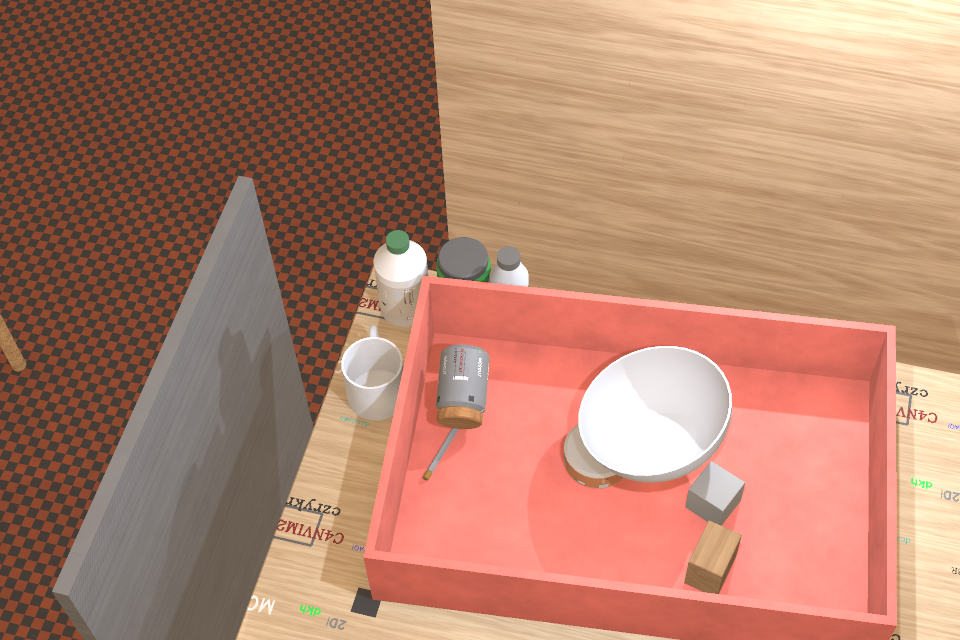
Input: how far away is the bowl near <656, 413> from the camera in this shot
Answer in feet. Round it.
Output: 6 feet
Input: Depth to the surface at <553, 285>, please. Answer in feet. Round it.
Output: 9 feet
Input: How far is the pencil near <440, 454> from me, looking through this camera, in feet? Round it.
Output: 6 feet
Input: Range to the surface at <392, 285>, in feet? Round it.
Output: 6 feet
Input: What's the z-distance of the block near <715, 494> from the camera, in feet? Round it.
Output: 6 feet
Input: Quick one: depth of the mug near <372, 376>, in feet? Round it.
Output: 6 feet
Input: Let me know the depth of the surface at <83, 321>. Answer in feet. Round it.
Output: 10 feet
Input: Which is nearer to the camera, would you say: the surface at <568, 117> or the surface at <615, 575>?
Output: the surface at <615, 575>
